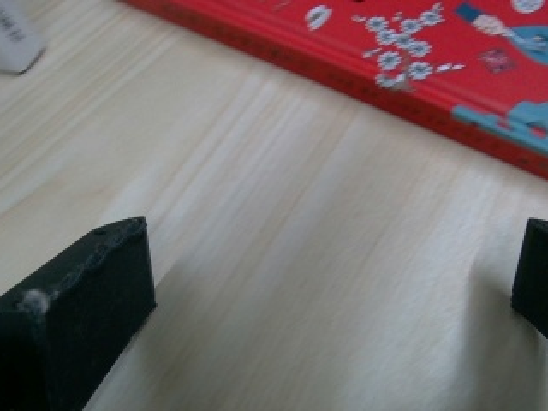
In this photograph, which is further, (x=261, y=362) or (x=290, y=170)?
(x=290, y=170)

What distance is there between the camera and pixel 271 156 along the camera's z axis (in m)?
0.116

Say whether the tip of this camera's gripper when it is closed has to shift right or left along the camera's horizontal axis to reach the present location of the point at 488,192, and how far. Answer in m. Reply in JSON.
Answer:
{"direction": "right", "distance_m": 0.046}

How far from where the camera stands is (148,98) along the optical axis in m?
0.130

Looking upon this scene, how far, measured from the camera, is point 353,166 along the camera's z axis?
113 millimetres

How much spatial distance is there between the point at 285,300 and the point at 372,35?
9.2 centimetres

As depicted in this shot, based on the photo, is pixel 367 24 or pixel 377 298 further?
pixel 367 24

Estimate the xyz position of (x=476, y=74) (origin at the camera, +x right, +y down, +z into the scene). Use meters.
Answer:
(0.065, -0.042, 0.114)

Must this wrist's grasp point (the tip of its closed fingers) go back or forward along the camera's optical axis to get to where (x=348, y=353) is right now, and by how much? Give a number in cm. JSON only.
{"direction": "back", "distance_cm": 2.3}

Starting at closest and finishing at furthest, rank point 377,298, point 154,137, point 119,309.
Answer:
point 119,309, point 377,298, point 154,137

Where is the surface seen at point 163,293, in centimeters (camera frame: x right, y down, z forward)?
(-2.9, 2.3, 9.9)

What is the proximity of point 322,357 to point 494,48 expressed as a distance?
11.2 centimetres

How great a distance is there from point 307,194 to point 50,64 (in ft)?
0.352

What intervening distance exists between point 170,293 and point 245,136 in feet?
0.175

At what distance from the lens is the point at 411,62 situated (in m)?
0.118

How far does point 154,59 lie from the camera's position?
0.138m

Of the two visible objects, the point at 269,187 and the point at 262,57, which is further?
the point at 262,57

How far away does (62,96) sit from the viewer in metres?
0.132

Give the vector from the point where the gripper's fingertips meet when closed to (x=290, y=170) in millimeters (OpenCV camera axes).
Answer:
(-12, -18, 1)

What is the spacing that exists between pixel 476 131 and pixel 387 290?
0.056m

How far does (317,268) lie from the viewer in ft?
0.326

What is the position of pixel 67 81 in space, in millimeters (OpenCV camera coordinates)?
(-72, -44, 136)

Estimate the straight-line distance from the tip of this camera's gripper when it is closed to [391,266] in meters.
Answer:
0.022

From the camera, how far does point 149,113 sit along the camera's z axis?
127mm

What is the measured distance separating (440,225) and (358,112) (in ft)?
0.150

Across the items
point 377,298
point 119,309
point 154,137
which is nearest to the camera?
point 119,309

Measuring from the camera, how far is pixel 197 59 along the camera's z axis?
13.7cm
